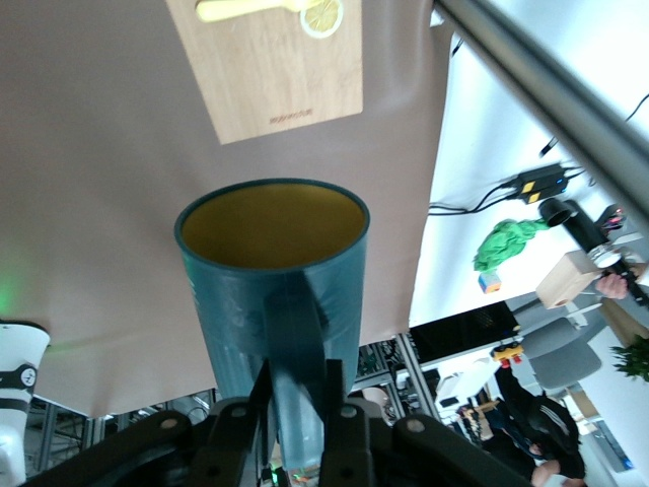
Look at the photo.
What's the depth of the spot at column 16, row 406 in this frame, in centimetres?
Around 79.6 cm
